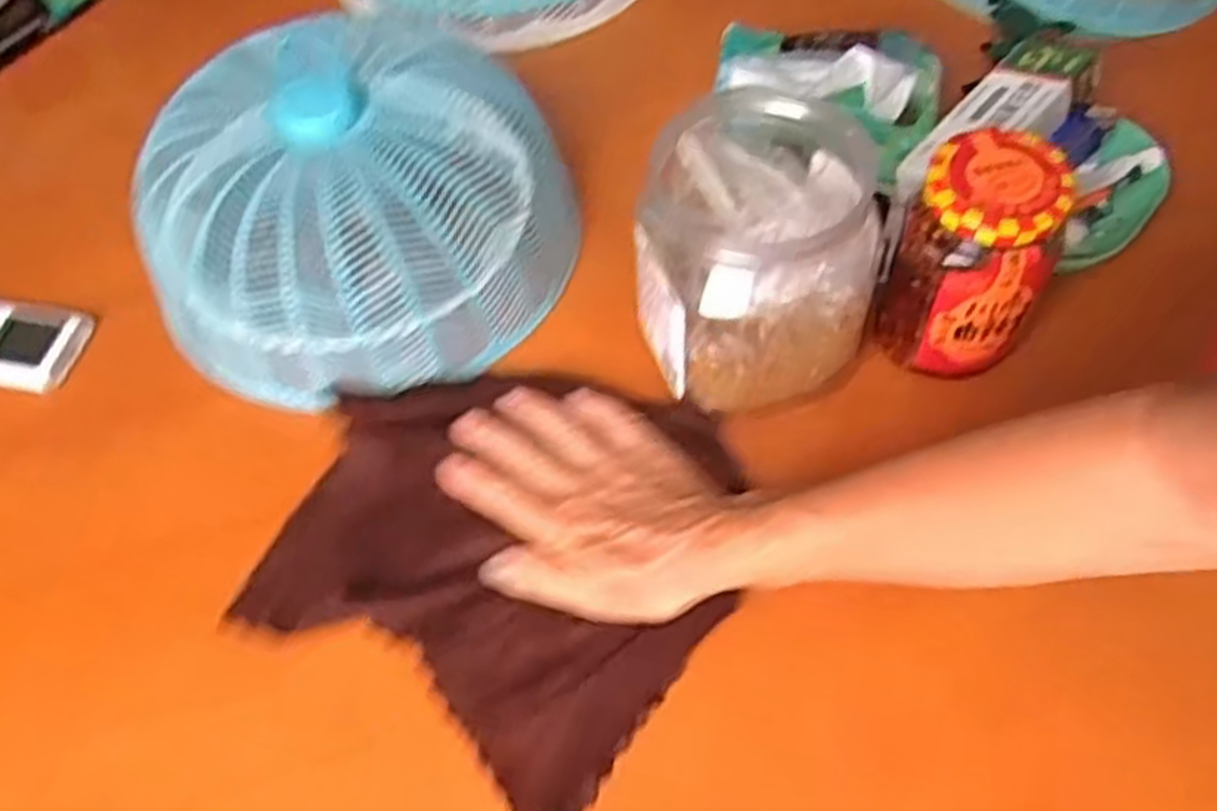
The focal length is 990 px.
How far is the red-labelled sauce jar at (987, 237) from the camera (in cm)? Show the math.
Opposite edges: (1016, 131), (933, 377)
Real size ≈ 12.9 cm
Apparent size = √((1016 − 933)² + (377 − 131)²) = 260 px
Distance = focal length × real size / apparent size = 990 × 12.9 / 260 = 49.1 cm
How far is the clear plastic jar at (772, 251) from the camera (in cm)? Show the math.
Opposite edges: (752, 87), (752, 413)
Real size ≈ 15.9 cm
Apparent size = 413 − 87 = 326 px
Distance = focal length × real size / apparent size = 990 × 15.9 / 326 = 48.3 cm
